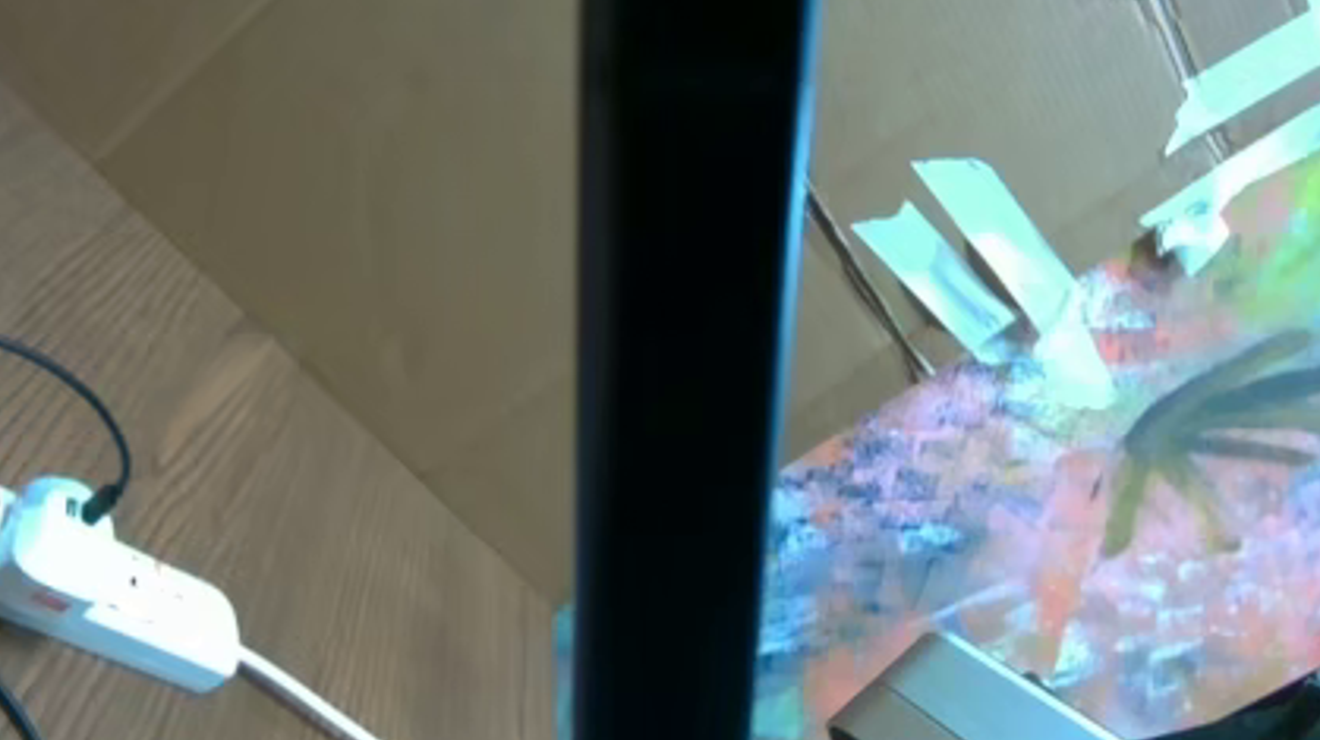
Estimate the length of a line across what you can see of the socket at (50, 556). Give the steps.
Physical span: about 7.2 cm
Opposite edges: (25, 624), (79, 482)
Span in the image = sqrt((79 - 25)^2 + (624 - 482)^2) = 152 px
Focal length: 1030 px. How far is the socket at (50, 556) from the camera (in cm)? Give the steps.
Depth = focal length * physical span / span in the image = 1030 * 7.2 / 152 = 48.8 cm
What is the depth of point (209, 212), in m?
0.845
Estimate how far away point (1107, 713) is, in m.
1.283
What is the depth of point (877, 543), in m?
1.106
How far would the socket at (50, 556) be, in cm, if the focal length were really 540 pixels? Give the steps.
Depth = focal length * physical span / span in the image = 540 * 7.2 / 152 = 25.6 cm
